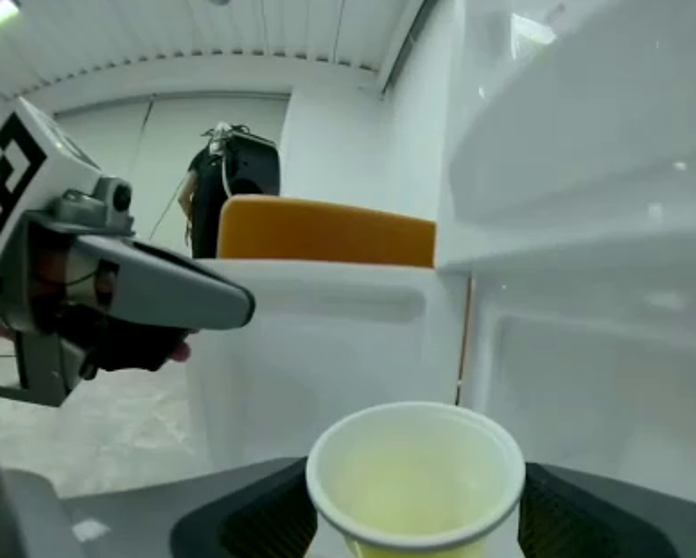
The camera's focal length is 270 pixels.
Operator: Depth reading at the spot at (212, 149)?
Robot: 1.41 m
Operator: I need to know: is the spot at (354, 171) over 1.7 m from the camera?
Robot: yes
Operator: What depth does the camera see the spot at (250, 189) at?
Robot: 1.40 m
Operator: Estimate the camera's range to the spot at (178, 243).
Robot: 2.94 m
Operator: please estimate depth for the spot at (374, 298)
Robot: 0.25 m
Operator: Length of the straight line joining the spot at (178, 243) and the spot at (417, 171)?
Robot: 2.60 m
